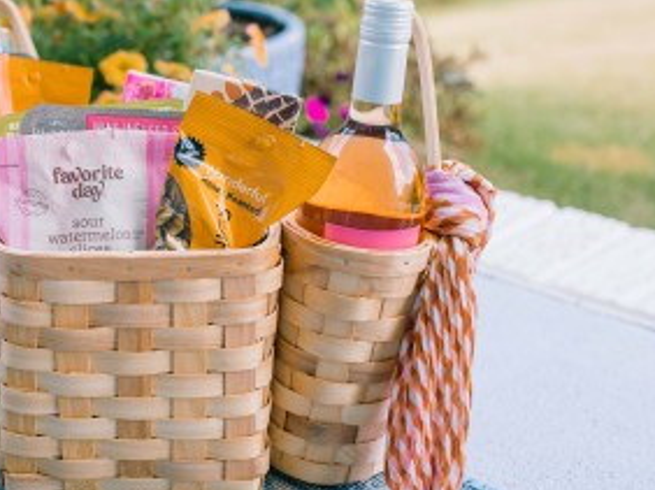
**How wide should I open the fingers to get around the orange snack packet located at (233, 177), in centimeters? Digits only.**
10.4

